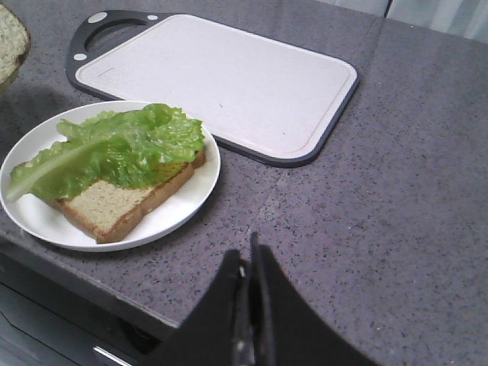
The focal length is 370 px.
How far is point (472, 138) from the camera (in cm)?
43.2
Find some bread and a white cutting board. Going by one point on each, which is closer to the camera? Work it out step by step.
Bread: at (105, 211), depth: about 29.2 cm
White cutting board: at (270, 98), depth: about 44.6 cm
Compare the depths: 29.2 < 44.6
Closer: bread
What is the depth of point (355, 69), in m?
0.509
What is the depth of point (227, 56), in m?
0.511
